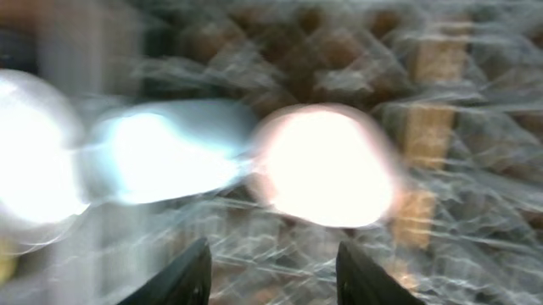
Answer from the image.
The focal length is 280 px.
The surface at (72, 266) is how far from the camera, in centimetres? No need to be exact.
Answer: 30 cm
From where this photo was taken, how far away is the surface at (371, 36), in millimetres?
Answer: 213 mm
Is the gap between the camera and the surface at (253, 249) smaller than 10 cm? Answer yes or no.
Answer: no
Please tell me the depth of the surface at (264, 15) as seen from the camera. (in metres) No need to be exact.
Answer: 0.22 m
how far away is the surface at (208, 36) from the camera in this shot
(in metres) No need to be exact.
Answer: 0.23 m
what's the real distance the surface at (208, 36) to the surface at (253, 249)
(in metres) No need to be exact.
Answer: 0.19 m
